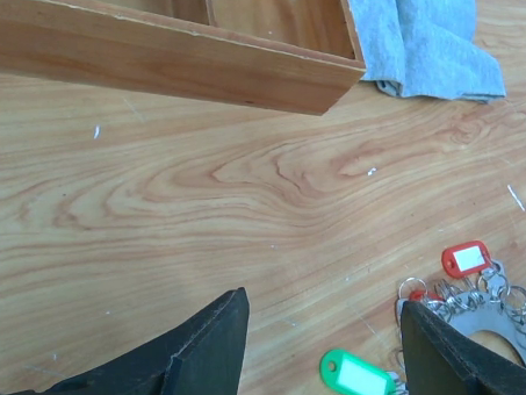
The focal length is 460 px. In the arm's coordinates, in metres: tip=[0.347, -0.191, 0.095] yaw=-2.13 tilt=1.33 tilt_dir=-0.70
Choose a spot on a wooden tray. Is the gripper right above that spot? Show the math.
Wooden tray: at (238, 35)
Spot straight below the gripper: (233, 349)
Error right in the image ~ -0.034 m
Error up in the image ~ 0.133 m
Image right, in the arm's axes = (cos(yaw), sin(yaw)) = (cos(-2.13), sin(-2.13)) = (-0.531, -0.848)
Image up, in the arm's axes = (-sin(yaw), cos(yaw)) = (0.848, -0.531)
Move = error right * image right + error up * image up = -0.034 * (-0.531, -0.848) + 0.133 * (0.848, -0.531) = (0.131, -0.042) m
Target = tip + move = (0.347, -0.191) + (0.131, -0.042) = (0.478, -0.233) m
Length of the move = sqrt(0.131**2 + (-0.042)**2) = 0.138 m
Lined up (within 0.02 m)? 0.138 >= 0.02, so no
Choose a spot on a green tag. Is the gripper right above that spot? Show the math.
Green tag: at (346, 373)
Spot straight below the gripper: (233, 349)
Error right in the image ~ 0.061 m
Error up in the image ~ -0.005 m
Image right, in the arm's axes = (cos(yaw), sin(yaw)) = (cos(-2.13), sin(-2.13)) = (-0.531, -0.848)
Image up, in the arm's axes = (-sin(yaw), cos(yaw)) = (0.848, -0.531)
Move = error right * image right + error up * image up = 0.061 * (-0.531, -0.848) + (-0.005) * (0.848, -0.531) = (-0.037, -0.049) m
Target = tip + move = (0.347, -0.191) + (-0.037, -0.049) = (0.310, -0.240) m
Length of the move = sqrt((-0.037)**2 + (-0.049)**2) = 0.061 m
Lined up (within 0.02 m)? 0.061 >= 0.02, so no
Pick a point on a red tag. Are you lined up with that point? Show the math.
Red tag: at (465, 259)
Spot straight below the gripper: (233, 349)
Error right in the image ~ 0.160 m
Error up in the image ~ 0.084 m
Image right, in the arm's axes = (cos(yaw), sin(yaw)) = (cos(-2.13), sin(-2.13)) = (-0.531, -0.848)
Image up, in the arm's axes = (-sin(yaw), cos(yaw)) = (0.848, -0.531)
Move = error right * image right + error up * image up = 0.160 * (-0.531, -0.848) + 0.084 * (0.848, -0.531) = (-0.014, -0.180) m
Target = tip + move = (0.347, -0.191) + (-0.014, -0.180) = (0.333, -0.371) m
Length of the move = sqrt((-0.014)**2 + (-0.180)**2) = 0.181 m
Lined up (within 0.02 m)? 0.181 >= 0.02, so no
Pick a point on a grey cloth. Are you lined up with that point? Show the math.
Grey cloth: at (413, 12)
Spot straight below the gripper: (233, 349)
Error right in the image ~ 0.097 m
Error up in the image ~ 0.256 m
Image right, in the arm's axes = (cos(yaw), sin(yaw)) = (cos(-2.13), sin(-2.13)) = (-0.531, -0.848)
Image up, in the arm's axes = (-sin(yaw), cos(yaw)) = (0.848, -0.531)
Move = error right * image right + error up * image up = 0.097 * (-0.531, -0.848) + 0.256 * (0.848, -0.531) = (0.166, -0.218) m
Target = tip + move = (0.347, -0.191) + (0.166, -0.218) = (0.513, -0.409) m
Length of the move = sqrt(0.166**2 + (-0.218)**2) = 0.274 m
Lined up (within 0.02 m)? 0.274 >= 0.02, so no
